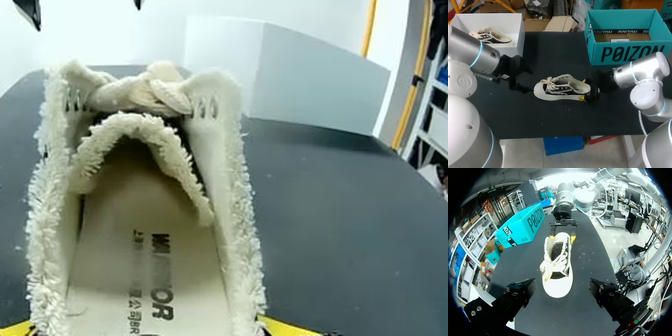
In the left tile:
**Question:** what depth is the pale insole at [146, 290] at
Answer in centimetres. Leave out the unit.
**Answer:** 10.5

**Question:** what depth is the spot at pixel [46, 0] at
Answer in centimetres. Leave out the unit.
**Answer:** 105.4

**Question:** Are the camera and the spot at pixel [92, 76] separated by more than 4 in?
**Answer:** Yes

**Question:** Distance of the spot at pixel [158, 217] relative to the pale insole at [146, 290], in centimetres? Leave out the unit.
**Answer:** 4.4

